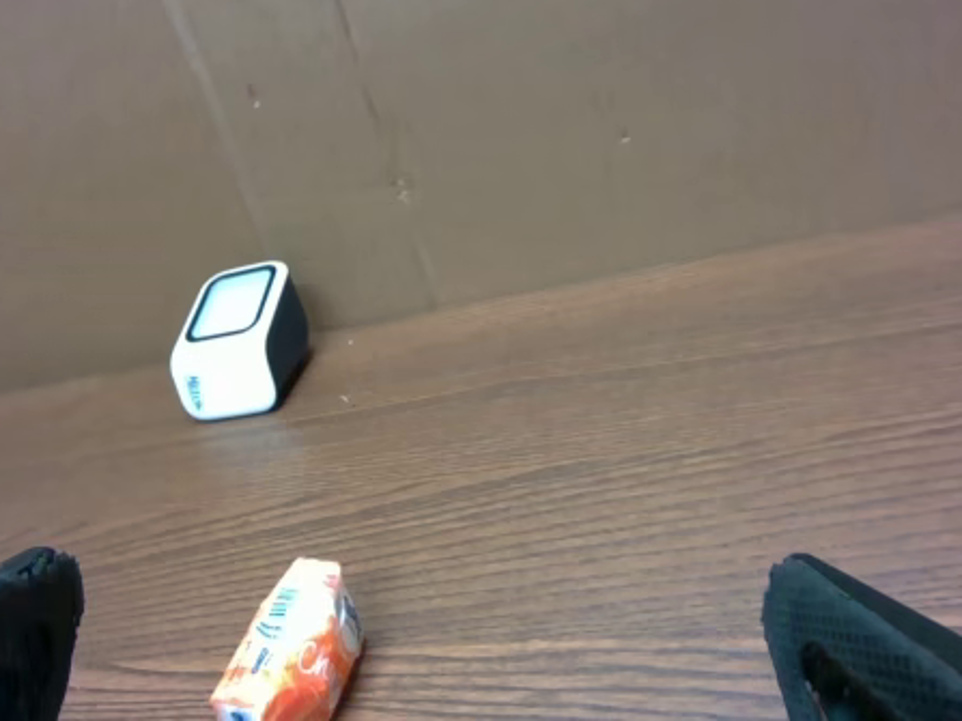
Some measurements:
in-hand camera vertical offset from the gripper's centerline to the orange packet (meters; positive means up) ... -0.164
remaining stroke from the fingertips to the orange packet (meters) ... 0.127
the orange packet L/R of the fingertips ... left
